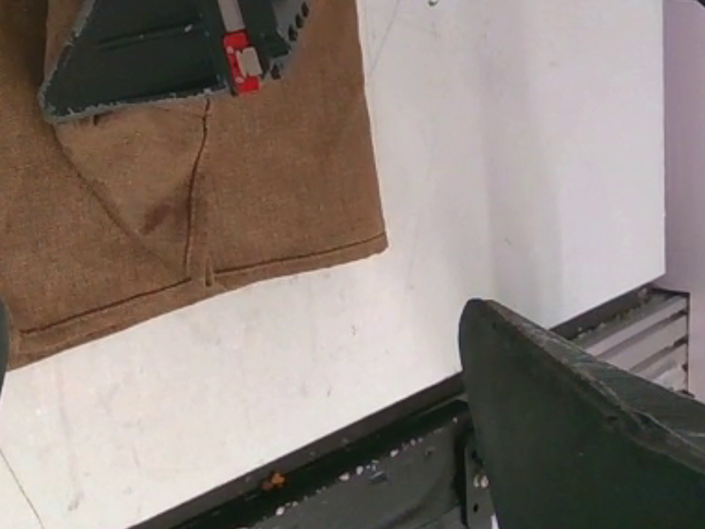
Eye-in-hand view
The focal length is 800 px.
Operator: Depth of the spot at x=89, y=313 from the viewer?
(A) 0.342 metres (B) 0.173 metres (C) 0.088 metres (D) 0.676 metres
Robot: A
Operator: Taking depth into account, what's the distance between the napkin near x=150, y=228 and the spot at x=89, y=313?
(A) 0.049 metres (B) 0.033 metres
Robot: A
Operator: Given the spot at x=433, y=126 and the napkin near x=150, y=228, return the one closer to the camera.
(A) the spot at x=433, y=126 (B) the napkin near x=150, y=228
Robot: B
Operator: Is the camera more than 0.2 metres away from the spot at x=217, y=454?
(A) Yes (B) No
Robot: A
